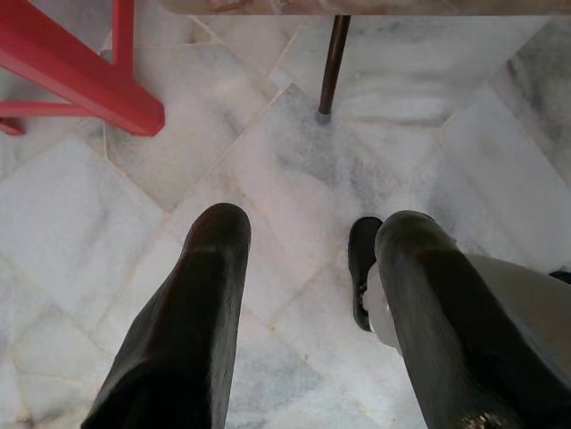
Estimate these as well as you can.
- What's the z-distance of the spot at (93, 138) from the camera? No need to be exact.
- Approx. 68 centimeters
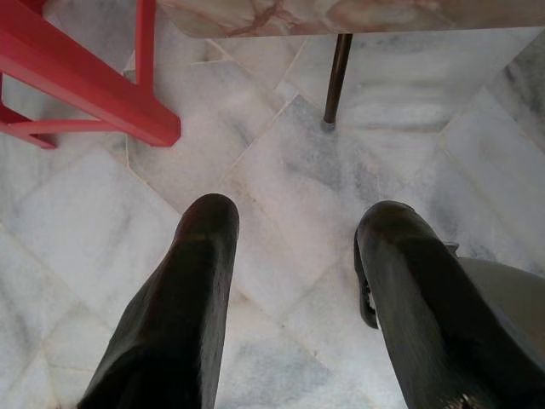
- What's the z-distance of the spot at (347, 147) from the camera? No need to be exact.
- Approx. 64 centimeters
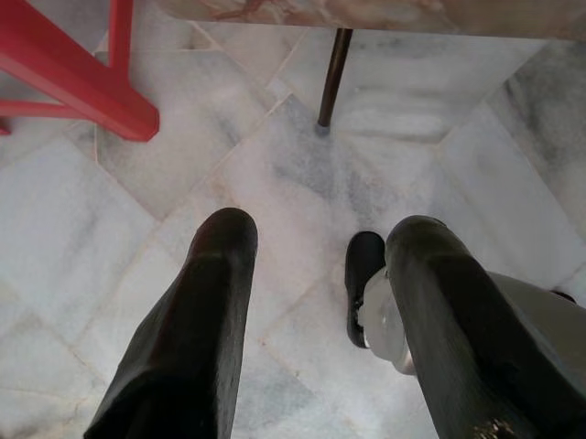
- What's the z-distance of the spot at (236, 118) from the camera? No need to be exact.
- Approx. 66 centimeters
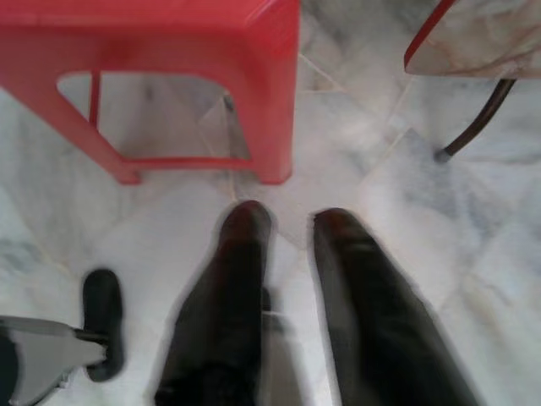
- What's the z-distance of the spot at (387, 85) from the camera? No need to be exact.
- Approx. 67 centimeters
